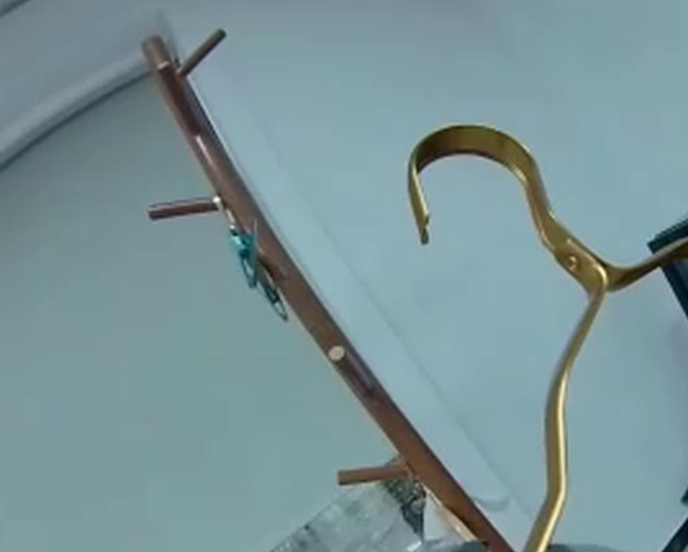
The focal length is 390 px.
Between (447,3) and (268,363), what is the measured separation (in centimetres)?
144.3

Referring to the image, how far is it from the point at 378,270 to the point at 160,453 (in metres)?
0.804

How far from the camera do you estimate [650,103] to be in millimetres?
903

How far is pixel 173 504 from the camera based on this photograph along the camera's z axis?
1.037 metres

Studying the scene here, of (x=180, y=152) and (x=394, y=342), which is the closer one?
(x=394, y=342)

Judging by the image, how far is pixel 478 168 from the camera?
1.154 meters

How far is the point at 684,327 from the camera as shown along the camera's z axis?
1019 mm

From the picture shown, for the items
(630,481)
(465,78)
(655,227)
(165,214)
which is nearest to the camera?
(165,214)

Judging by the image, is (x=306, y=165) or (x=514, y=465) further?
(x=306, y=165)

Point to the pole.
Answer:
(332, 358)

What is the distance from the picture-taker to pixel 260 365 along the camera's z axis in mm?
1162

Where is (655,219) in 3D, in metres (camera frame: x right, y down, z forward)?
(0.992, -0.240, 1.012)

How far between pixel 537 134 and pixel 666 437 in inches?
45.63

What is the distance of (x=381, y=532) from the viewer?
1019 millimetres

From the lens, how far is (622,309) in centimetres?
103.3

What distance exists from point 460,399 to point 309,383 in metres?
0.454

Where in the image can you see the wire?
(558, 394)

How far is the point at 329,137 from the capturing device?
1156mm

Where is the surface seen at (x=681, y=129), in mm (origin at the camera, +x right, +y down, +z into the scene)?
(922, -495, 840)
